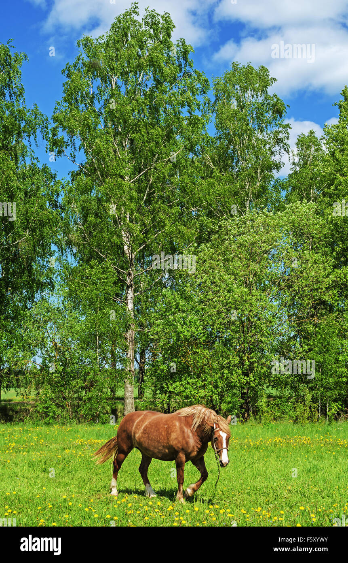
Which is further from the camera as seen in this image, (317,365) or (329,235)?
(329,235)

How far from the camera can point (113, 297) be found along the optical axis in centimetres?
2598

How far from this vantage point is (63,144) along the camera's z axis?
27.3 meters

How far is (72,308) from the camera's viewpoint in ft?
74.1

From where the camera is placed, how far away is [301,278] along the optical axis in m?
23.5

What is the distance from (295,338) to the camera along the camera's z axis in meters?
23.7

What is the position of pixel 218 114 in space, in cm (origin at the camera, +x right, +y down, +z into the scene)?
(358, -1357, 3612)

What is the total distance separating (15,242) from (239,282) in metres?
12.4

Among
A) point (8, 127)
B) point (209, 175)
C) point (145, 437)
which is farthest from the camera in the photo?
point (209, 175)

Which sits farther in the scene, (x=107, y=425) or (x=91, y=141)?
(x=91, y=141)

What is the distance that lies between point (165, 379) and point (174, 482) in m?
13.0

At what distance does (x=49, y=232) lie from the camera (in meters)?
25.0

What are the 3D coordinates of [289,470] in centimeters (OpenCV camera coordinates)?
(293, 480, 1131)

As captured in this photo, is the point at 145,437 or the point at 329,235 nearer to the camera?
the point at 145,437

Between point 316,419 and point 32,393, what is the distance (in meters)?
14.4

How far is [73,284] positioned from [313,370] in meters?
13.1

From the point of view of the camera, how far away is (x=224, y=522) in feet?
23.0

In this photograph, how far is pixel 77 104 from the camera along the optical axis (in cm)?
2781

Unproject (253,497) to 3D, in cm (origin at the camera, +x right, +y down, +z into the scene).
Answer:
(155, 421, 869)

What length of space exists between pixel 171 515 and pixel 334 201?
25.9 meters

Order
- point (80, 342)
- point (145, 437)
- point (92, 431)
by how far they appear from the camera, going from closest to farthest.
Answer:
point (145, 437), point (92, 431), point (80, 342)

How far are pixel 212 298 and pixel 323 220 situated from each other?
8408 millimetres
